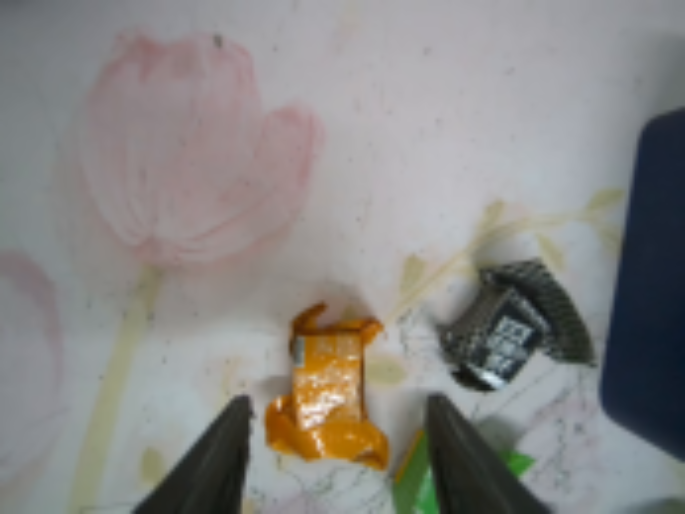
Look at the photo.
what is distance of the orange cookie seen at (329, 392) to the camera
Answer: 5.3 inches
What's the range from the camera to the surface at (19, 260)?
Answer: 5.1 inches
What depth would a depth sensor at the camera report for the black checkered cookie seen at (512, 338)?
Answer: 5.8 inches
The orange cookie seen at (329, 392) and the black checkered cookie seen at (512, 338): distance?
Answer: 3.7 inches
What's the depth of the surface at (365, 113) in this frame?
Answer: 5.9 inches
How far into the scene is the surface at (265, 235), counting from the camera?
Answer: 5.7 inches
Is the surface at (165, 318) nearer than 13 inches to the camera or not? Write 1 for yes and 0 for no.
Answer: 1
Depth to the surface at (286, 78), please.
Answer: 5.6 inches
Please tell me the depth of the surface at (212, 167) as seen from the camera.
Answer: 5.5 inches
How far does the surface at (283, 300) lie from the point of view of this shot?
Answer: 5.8 inches
